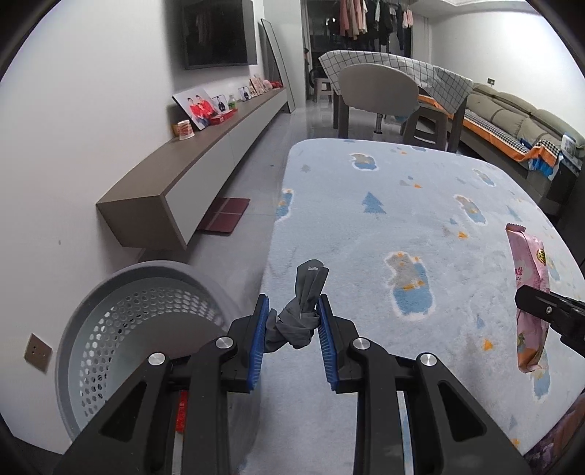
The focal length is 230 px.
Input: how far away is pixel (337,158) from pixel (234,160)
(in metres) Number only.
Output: 0.71
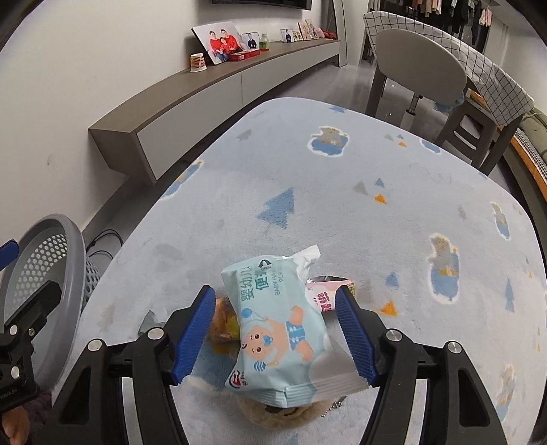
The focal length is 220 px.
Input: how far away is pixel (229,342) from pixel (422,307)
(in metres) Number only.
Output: 0.18
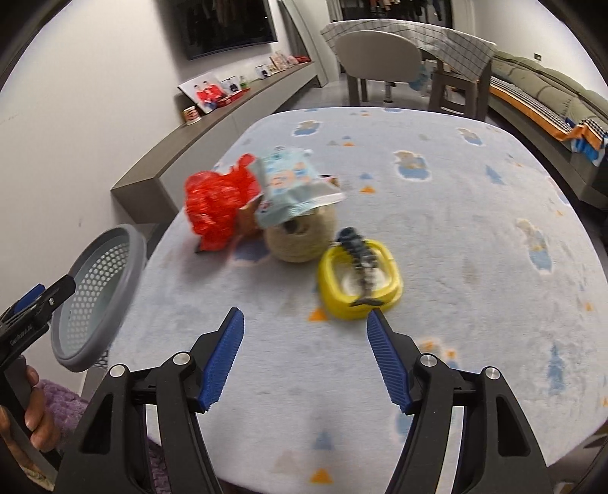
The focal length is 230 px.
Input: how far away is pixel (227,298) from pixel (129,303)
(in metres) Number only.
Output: 0.14
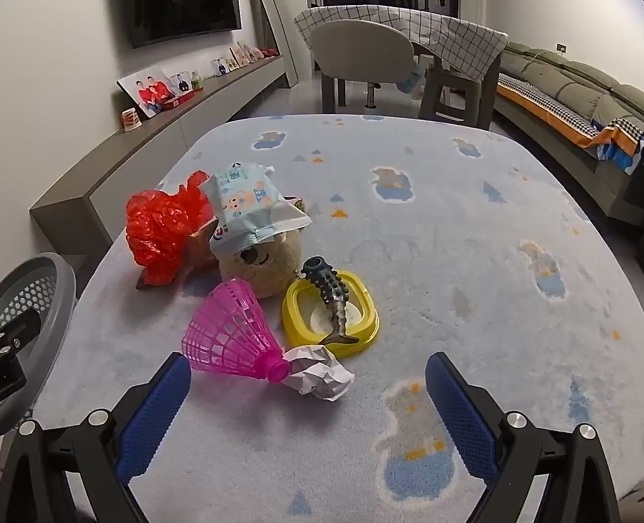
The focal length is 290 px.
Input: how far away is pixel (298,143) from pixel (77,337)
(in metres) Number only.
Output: 0.42
